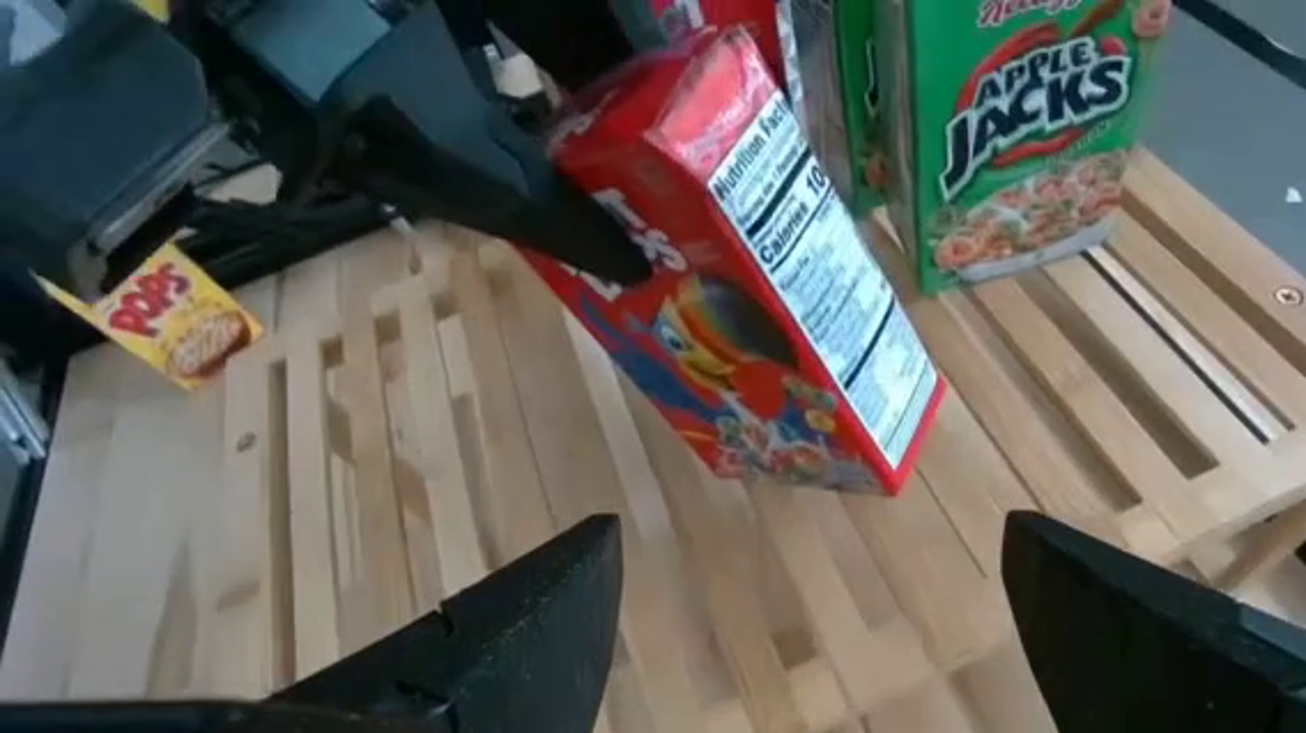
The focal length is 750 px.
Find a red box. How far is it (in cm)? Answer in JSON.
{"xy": [764, 341], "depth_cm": 17.6}
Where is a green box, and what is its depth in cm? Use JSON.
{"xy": [1015, 76], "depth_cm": 21.1}
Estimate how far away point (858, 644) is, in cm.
21.9
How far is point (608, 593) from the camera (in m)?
0.095
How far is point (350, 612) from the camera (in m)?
0.258
